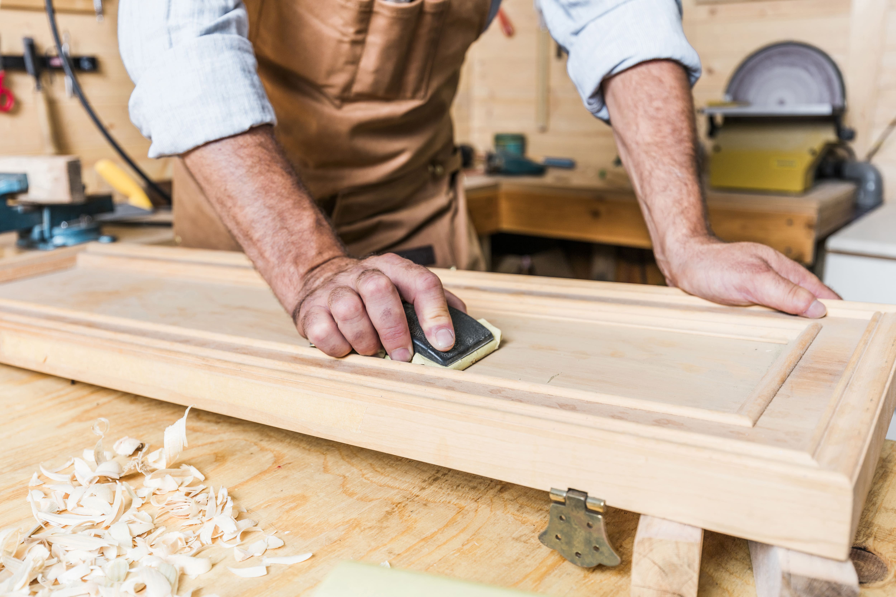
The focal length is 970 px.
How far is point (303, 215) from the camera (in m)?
1.25
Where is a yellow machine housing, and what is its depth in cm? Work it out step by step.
Position in the image: (769, 153)
Endpoints: (709, 164), (840, 141)
Size in pixels = √((840 - 709)² + (164 - 141)²) = 133 px
Real size ≈ 32.0 cm
Distance = focal length × real size / size in pixels = 970 × 32.0 / 133 = 233.4 cm
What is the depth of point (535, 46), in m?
3.01
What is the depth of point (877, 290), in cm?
191.7
